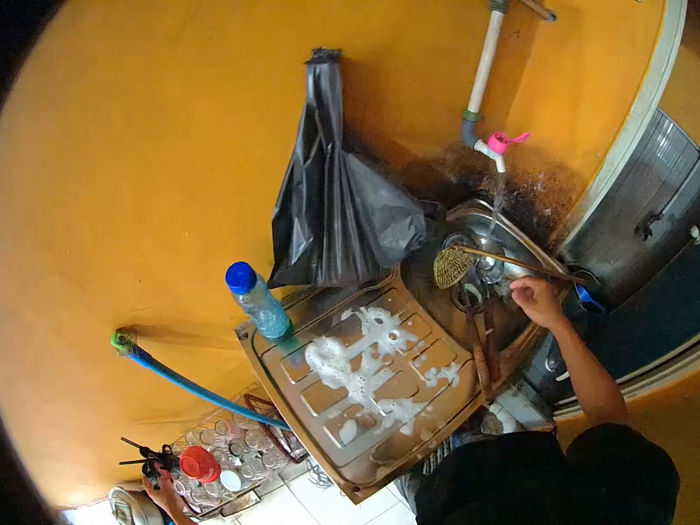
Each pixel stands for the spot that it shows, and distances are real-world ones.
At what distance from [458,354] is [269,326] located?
1.131 feet

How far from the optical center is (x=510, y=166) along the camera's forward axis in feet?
1.94

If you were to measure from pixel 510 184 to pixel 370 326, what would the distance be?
536 millimetres

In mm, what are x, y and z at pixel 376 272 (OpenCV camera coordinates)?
(50, 19, 518)

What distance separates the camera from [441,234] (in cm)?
69.4

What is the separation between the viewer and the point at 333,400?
430 millimetres

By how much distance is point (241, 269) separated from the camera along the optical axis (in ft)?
1.11

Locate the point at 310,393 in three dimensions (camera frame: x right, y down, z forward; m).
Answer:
(-0.076, 0.231, 0.440)

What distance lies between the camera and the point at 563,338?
0.32m

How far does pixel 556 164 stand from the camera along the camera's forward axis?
0.47 m

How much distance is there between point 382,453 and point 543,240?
662 millimetres

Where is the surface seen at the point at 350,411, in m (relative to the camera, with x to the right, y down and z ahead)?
(-0.007, 0.258, 0.419)

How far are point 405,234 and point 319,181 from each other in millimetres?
143

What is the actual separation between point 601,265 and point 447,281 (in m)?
1.38

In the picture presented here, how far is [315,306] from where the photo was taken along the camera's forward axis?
59.3cm

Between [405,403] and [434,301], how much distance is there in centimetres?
31.2

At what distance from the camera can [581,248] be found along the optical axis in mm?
1337

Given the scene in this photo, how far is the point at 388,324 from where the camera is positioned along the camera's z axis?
19.97 inches
